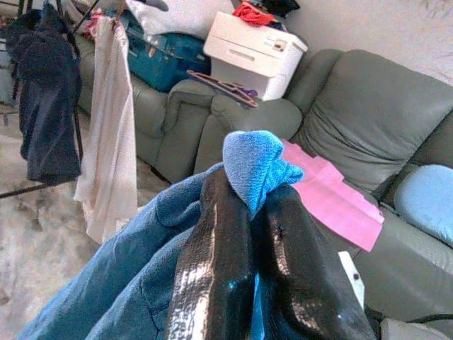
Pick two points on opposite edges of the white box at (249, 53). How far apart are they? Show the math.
Physical size ≈ 44.2 cm
Edge pixels: (207, 34), (293, 74)
Size in pixels = sqrt((293 - 207)^2 + (74 - 34)^2) = 95 px
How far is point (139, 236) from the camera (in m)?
0.125
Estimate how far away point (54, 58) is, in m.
0.578
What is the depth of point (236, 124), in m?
1.060
